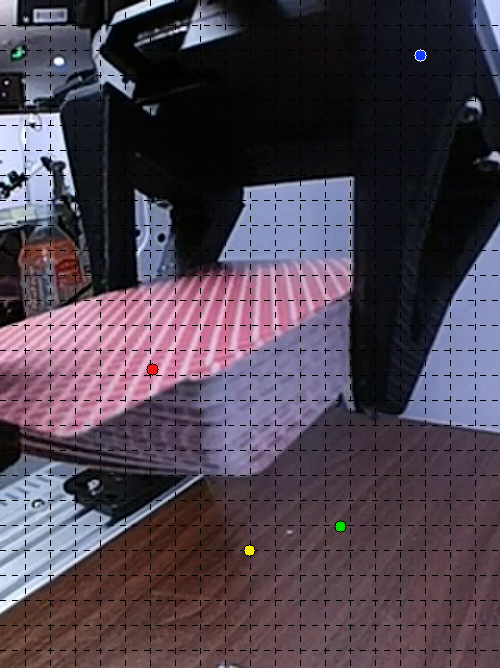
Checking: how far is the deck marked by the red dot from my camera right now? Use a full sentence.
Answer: The z-distance from the camera to the deck marked by the red dot is 3.5 inches.
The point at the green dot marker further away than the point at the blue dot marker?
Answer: Yes.
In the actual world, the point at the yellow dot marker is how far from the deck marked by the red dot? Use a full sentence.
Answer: The point at the yellow dot marker and the deck marked by the red dot are 12.6 inches apart.
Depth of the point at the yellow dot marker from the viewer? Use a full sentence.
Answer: Seen from the camera, the point at the yellow dot marker lies at a depth of 15.0 inches.
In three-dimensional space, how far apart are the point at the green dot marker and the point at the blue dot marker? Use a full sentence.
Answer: The Euclidean distance from the point at the green dot marker to the point at the blue dot marker measures 13.6 inches.
